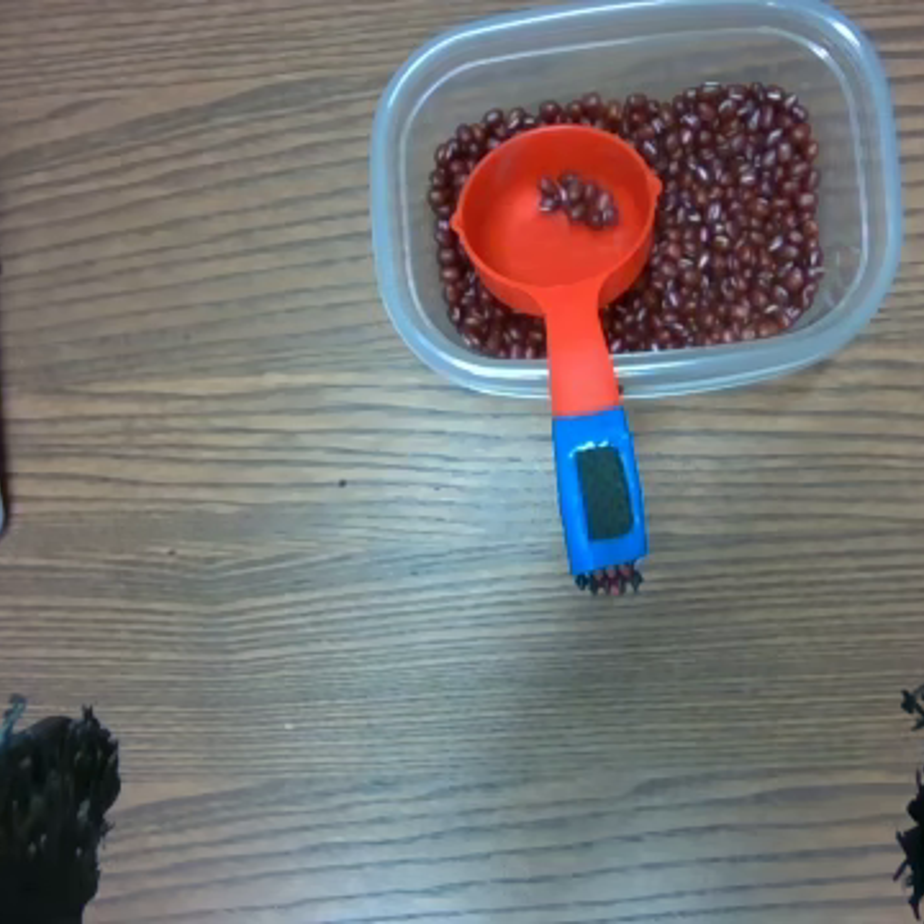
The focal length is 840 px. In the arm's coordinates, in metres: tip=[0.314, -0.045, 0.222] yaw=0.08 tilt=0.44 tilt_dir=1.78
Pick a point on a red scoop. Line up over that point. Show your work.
Red scoop: pixel (558, 211)
Spot straight below the gripper: (563, 553)
Offset right in the picture ≈ -0.002 m
Offset up in the picture ≈ 0.125 m
Picture right, in the arm's axes = (cos(yaw), sin(yaw)) = (cos(0.08), sin(0.08)) = (0.997, 0.080)
Picture up, in the arm's axes = (-sin(yaw), cos(yaw)) = (-0.080, 0.997)
Move = offset right * picture right + offset up * picture up = -0.002 * (0.997, 0.080) + 0.125 * (-0.080, 0.997) = (-0.012, 0.124) m
Target = tip + move = (0.314, -0.045) + (-0.012, 0.124) = (0.302, 0.079) m
Length of the move = sqrt((-0.012)^2 + 0.124^2) = 0.125 m
Already lined up (within 0.02 m)? 0.125 >= 0.02, so no
